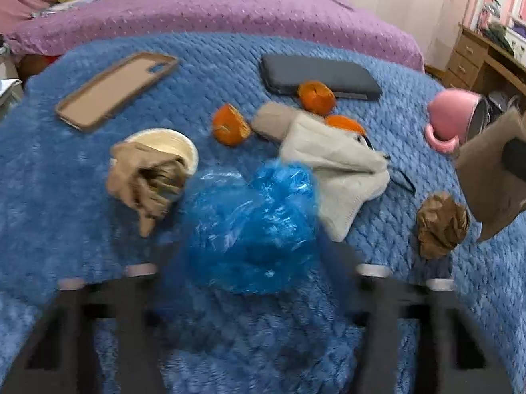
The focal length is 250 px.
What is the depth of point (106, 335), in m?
0.08
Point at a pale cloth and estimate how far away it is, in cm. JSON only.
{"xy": [331, 163], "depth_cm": 16.0}
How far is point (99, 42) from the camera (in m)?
0.33
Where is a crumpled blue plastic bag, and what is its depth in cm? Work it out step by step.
Location: (251, 223)
Endpoints: (180, 228), (320, 226)
Size in the image = sqrt((320 - 180)^2 + (228 - 226)^2) = 140 px
Real size: about 6.2 cm
Distance from the camera = focal length * real size / size in the image = 250 * 6.2 / 140 = 11.1 cm
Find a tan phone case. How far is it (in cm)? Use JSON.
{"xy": [115, 90], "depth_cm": 23.0}
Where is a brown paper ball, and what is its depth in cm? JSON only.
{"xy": [442, 223], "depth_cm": 12.2}
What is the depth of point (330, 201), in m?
0.15
